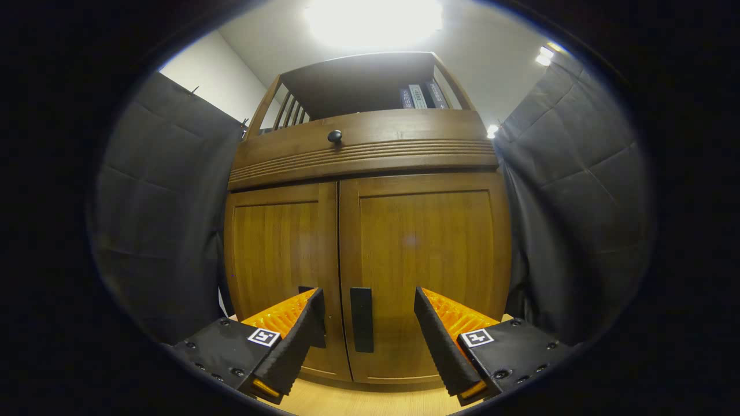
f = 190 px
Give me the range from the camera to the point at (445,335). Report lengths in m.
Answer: Around 0.073 metres.
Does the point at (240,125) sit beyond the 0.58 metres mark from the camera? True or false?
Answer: true
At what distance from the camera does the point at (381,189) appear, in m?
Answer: Its depth is about 0.292 metres.
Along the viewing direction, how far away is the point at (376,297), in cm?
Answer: That's 26.3 centimetres.
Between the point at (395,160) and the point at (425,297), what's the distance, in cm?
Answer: 24.2 centimetres or so.
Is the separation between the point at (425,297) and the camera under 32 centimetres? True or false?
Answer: true
